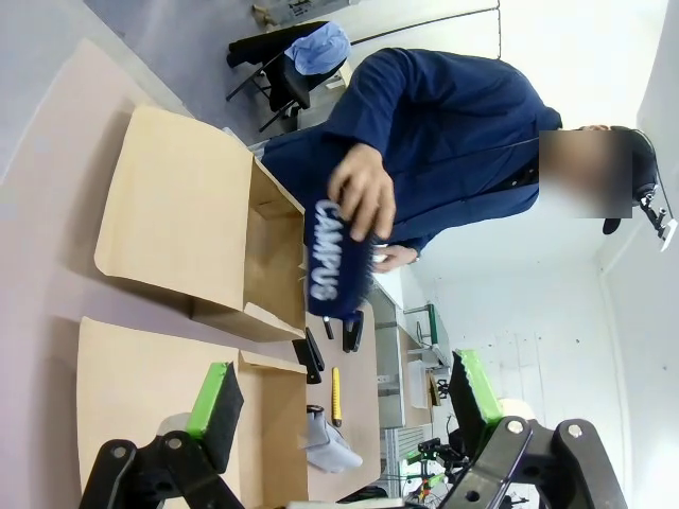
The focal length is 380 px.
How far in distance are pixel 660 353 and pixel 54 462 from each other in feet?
12.16

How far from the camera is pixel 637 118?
7.926 feet

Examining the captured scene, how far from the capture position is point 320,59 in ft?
7.11

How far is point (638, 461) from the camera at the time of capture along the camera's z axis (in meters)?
2.30

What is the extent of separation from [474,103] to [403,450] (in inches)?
82.96

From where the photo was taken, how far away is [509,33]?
2.17m

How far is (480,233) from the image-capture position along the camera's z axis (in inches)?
143.08

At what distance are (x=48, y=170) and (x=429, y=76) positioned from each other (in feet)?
2.07

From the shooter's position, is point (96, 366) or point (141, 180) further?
point (141, 180)

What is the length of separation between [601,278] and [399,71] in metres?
3.99

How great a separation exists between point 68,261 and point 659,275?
3.70 m

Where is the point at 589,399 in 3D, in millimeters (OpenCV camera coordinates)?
(2333, 1297, 2891)

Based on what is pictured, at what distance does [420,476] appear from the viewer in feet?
6.97

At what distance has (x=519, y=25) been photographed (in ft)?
6.87

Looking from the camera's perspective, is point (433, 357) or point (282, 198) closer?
point (282, 198)

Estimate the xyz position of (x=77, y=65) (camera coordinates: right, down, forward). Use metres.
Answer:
(-0.309, -0.231, 0.337)

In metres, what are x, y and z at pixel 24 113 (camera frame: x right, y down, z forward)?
(-0.977, -0.455, 0.841)

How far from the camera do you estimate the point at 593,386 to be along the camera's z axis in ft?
9.63

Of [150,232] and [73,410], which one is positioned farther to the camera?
[150,232]

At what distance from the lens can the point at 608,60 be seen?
208.3 cm

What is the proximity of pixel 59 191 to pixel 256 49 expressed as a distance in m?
2.10

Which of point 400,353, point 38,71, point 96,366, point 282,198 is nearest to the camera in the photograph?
point 96,366

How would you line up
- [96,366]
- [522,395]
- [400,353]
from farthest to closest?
[522,395], [400,353], [96,366]
